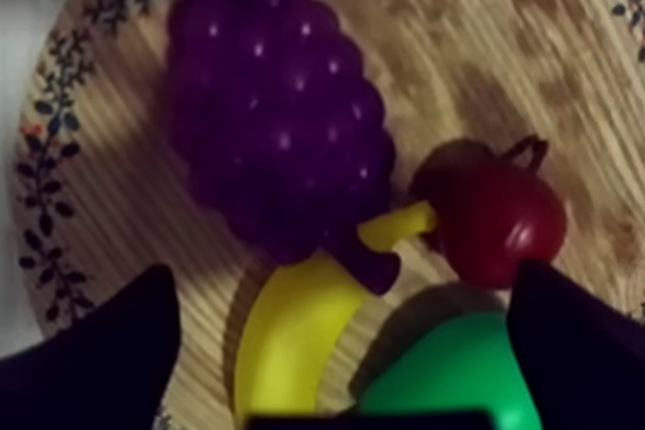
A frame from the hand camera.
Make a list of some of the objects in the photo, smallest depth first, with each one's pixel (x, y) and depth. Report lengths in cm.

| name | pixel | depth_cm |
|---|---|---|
| red toy apple | [495, 213] | 19.1 |
| yellow toy banana | [292, 329] | 19.4 |
| green toy fruit | [466, 362] | 19.6 |

